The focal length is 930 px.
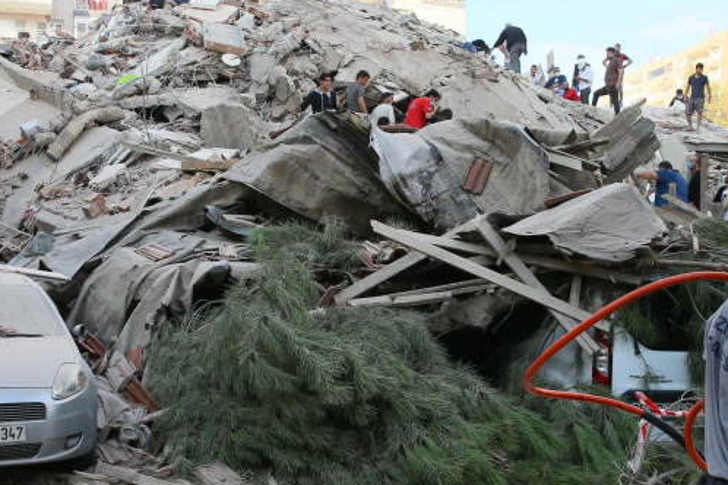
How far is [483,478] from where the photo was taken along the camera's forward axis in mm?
6238

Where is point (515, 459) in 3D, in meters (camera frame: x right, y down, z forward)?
(1.07, 1.54, 6.63)

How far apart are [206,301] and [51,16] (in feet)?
202

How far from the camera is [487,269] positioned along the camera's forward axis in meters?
7.60

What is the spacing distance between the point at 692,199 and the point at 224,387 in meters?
7.85

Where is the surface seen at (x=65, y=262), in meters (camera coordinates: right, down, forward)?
(-3.29, 0.21, 10.05)

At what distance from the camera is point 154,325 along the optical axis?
8380 millimetres

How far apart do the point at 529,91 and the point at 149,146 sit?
9.34m

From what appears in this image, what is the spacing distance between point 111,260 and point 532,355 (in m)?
4.54

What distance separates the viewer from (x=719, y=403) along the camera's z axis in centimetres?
282

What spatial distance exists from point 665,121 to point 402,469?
18647mm

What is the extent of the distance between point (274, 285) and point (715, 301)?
322 cm

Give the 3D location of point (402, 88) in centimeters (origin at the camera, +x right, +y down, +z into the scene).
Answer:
(69, -283, 1742)

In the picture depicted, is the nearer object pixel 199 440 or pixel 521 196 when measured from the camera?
pixel 199 440

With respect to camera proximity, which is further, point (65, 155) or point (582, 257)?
point (65, 155)

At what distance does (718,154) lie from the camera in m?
19.5

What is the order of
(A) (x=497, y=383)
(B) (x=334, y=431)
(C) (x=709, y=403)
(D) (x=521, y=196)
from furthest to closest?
(D) (x=521, y=196) > (A) (x=497, y=383) > (B) (x=334, y=431) > (C) (x=709, y=403)

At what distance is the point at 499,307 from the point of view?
7.59 m

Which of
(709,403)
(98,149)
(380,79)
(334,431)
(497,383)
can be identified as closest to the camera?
(709,403)

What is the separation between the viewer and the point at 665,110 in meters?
25.1

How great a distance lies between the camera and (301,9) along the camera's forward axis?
2157cm

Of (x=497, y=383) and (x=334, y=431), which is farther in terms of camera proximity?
(x=497, y=383)

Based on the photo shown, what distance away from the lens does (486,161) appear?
9.12 meters
